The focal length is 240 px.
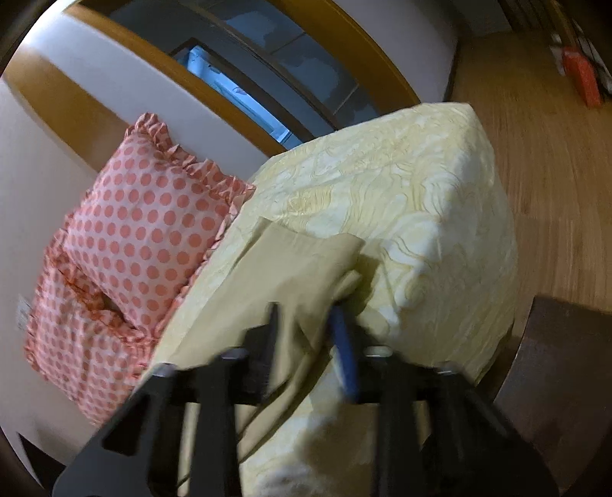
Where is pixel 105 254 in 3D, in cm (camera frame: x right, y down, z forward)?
(-44.6, 0.9, 38.6)

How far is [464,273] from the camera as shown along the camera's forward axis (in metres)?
0.123

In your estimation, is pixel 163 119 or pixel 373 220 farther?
pixel 163 119

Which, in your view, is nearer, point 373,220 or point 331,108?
point 373,220

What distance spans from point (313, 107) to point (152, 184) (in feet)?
3.299

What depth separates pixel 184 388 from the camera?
64mm

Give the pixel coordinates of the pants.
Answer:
(298, 264)

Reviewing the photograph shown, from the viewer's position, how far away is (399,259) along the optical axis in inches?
4.67

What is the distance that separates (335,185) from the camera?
0.694 feet

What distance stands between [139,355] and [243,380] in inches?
22.54

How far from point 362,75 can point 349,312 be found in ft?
5.008

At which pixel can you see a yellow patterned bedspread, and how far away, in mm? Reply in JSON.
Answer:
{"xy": [402, 199], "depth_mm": 141}

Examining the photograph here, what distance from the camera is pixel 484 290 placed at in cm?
13.6

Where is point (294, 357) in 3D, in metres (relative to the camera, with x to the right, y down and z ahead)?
(-0.005, 0.054, 0.110)

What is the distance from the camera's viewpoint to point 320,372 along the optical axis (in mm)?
110

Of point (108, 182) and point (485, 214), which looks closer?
point (485, 214)

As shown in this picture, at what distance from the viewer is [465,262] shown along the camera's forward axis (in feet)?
0.402

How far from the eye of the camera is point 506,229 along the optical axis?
0.484 ft

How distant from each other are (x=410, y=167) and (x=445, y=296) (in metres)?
0.093
